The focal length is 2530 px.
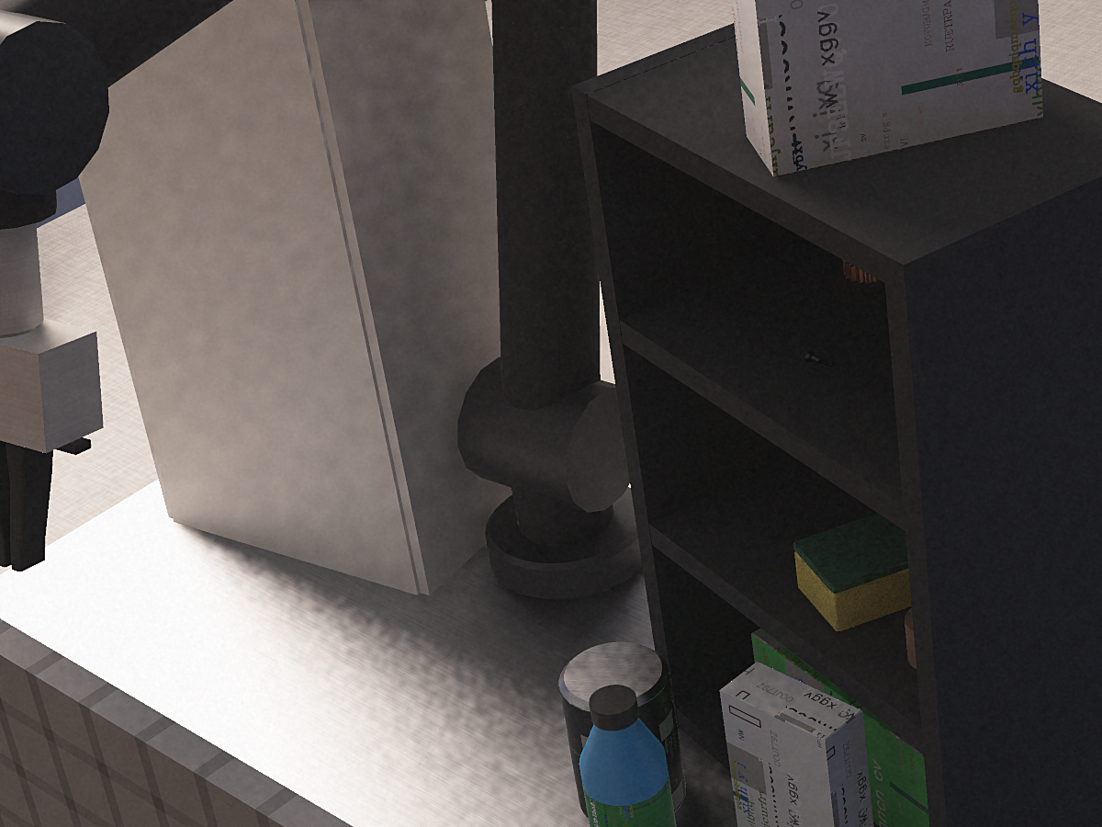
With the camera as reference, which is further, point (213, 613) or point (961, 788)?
point (213, 613)

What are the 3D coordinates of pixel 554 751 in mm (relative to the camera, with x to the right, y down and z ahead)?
(2, 240, 1793)

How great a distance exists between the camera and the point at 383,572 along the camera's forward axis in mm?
1991

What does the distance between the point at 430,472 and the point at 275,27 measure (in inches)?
15.11

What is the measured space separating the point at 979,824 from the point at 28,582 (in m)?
0.891

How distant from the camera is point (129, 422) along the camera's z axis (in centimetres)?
406.7

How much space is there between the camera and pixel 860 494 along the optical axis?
1.438 meters

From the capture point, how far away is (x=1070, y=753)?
60.52 inches

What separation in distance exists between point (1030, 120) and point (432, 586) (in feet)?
2.387

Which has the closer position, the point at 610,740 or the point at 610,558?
the point at 610,740

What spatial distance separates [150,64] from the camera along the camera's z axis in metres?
1.841

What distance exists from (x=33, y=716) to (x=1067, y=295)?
1.991 ft

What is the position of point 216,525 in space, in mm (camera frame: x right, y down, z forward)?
(-277, 92, 2089)

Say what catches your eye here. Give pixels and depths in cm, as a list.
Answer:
- bottle [624,765]: 158.1 cm

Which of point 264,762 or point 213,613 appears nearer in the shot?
point 264,762

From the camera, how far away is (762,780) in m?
1.576

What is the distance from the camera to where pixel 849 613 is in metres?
1.567

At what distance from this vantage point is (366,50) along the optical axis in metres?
1.781
